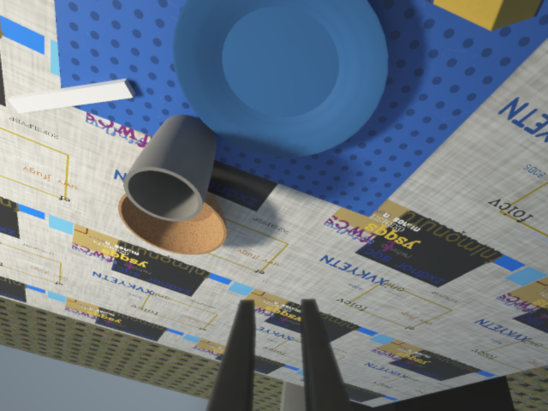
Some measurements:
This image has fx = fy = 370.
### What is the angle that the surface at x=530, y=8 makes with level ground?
35 degrees

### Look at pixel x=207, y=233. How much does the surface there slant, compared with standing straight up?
35 degrees

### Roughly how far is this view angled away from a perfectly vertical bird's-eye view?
50 degrees

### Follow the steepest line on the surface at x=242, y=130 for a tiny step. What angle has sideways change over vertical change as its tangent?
68 degrees

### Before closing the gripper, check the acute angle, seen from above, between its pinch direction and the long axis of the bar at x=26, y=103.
12 degrees

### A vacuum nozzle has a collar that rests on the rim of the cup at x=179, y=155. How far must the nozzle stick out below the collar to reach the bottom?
8.5 centimetres

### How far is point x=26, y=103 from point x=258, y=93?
26.5 centimetres

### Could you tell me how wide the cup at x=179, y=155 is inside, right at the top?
7.1 centimetres

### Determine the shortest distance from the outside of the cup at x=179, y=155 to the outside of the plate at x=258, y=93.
1.2 centimetres

